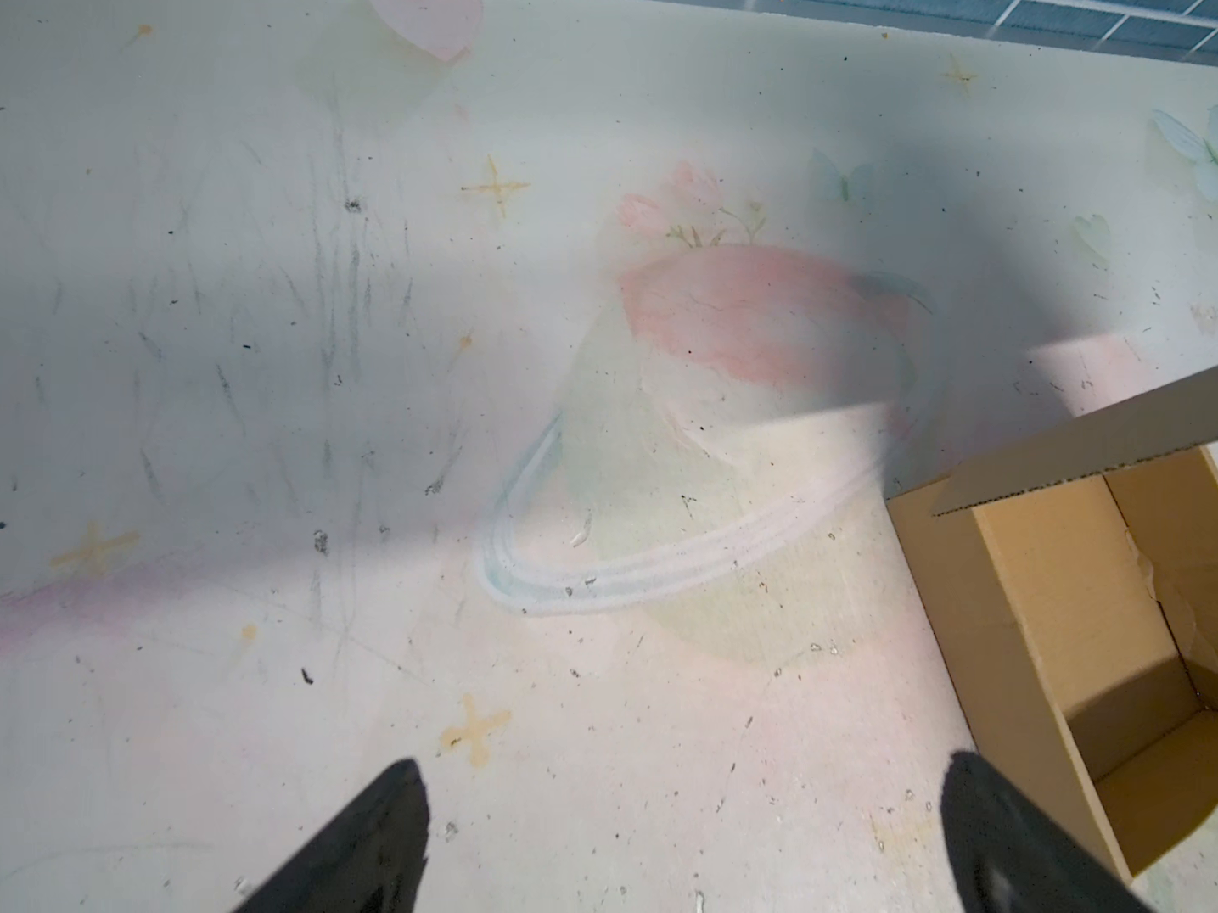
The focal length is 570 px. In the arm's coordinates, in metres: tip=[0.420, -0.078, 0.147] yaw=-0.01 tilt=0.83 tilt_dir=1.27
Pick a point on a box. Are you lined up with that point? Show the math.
Box: at (1124, 656)
Going straight down, the gripper lands at: (565, 711)
Gap right in the picture ≈ 0.294 m
Gap up in the picture ≈ 0.015 m
Picture right, in the arm's axes = (cos(yaw), sin(yaw)) = (cos(-0.01), sin(-0.01)) = (1.000, -0.010)
Picture up, in the arm's axes = (-sin(yaw), cos(yaw)) = (0.010, 1.000)
Move = gap right × picture right + gap up × picture up = 0.294 × (1.000, -0.010) + 0.015 × (0.010, 1.000) = (0.294, 0.012) m
Target = tip + move = (0.420, -0.078) + (0.294, 0.012) = (0.714, -0.066) m
Length of the move = √(0.294² + 0.012²) = 0.294 m
Lined up (within 0.02 m)? 0.294 ≥ 0.02, so no
